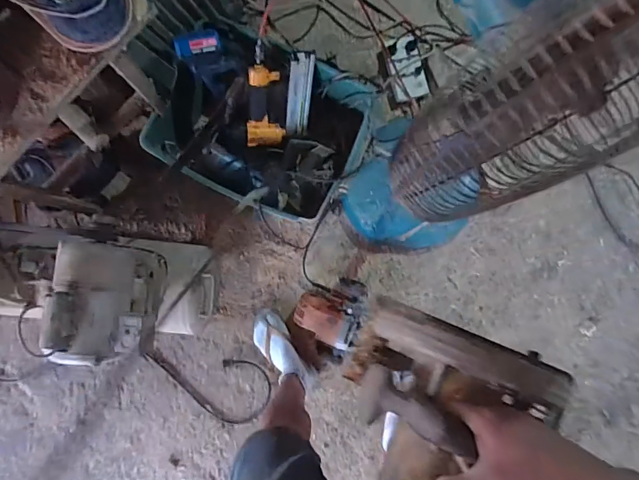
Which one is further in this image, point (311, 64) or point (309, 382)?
point (309, 382)

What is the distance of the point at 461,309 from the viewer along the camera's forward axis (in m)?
1.293

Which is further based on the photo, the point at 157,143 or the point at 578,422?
the point at 578,422

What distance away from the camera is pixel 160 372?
4.261 ft

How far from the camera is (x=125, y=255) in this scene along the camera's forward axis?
899 mm

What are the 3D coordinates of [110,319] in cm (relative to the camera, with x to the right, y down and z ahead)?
(-44.1, 16.8, 89.9)

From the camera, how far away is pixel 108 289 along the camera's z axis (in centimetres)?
88.5

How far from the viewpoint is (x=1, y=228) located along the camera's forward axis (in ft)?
3.332

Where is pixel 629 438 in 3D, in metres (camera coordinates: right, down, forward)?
(0.904, 0.578, 1.239)

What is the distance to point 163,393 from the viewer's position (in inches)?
51.07

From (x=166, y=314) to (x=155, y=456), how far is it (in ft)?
1.847

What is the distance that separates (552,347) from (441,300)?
0.352 metres

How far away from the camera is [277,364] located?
49.33 inches

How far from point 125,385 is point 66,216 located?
0.569 meters

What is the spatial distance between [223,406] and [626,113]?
122.1 centimetres

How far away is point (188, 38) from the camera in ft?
3.286

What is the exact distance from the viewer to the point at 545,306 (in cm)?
129.2

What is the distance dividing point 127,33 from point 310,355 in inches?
37.32

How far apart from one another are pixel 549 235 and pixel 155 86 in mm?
1217

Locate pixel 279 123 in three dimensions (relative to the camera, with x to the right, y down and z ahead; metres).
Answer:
(-0.107, -0.311, 1.135)
